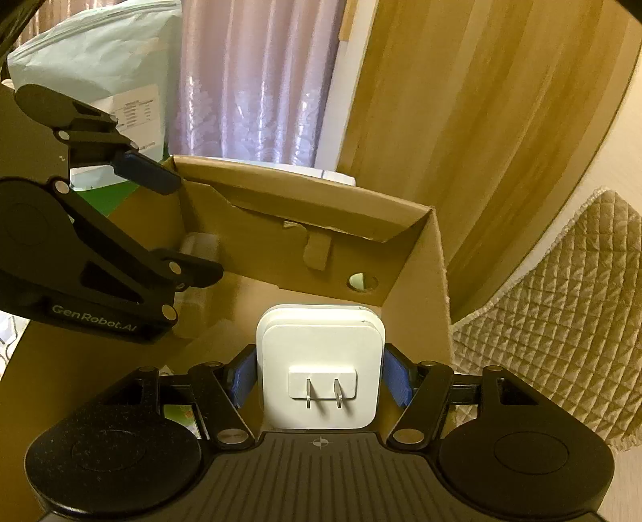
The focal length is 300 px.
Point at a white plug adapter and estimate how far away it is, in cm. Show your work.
Location: (319, 355)
Opposite edges: (258, 367), (381, 367)
Size in pixels = 381 - 258 = 123 px
Physical size ≈ 4.8 cm
Depth = focal length · physical size / size in pixels = 300 · 4.8 / 123 = 11.7 cm
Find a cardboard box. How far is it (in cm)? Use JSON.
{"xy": [295, 236], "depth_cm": 25.2}
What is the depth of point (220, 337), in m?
0.258
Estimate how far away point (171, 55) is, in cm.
21.8
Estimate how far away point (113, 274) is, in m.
0.084
